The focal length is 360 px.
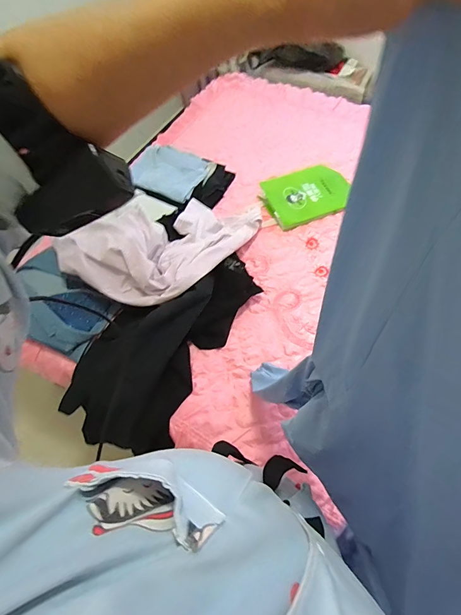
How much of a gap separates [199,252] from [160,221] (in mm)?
180

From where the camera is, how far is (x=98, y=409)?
96.9 cm

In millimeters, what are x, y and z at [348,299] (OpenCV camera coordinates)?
(122, -8, 373)

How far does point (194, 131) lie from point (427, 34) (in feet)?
5.170

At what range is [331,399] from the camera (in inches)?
18.88

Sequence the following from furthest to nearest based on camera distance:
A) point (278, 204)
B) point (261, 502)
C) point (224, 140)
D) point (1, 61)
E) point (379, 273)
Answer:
point (224, 140), point (278, 204), point (379, 273), point (261, 502), point (1, 61)

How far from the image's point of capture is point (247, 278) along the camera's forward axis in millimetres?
1069

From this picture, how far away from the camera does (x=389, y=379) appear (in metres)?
0.382

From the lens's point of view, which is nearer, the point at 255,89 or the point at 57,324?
the point at 57,324

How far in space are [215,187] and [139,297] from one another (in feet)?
1.891

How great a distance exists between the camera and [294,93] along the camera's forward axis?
1685 millimetres

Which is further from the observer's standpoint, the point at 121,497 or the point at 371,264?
the point at 371,264

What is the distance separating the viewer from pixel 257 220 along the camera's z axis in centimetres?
122.8

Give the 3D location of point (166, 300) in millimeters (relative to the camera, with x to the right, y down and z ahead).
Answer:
(-174, -20, 982)

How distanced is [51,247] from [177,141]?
706mm

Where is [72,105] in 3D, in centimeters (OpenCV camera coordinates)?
(-8.4, -10.8, 19.4)

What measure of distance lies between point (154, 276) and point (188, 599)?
907mm

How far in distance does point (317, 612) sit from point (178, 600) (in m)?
0.091

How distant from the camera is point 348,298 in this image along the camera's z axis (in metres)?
0.373

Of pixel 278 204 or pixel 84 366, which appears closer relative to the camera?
pixel 84 366

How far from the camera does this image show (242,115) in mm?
1683

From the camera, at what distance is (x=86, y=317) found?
41.85 inches

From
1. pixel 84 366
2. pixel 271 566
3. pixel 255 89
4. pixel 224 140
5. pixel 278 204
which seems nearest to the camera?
pixel 271 566
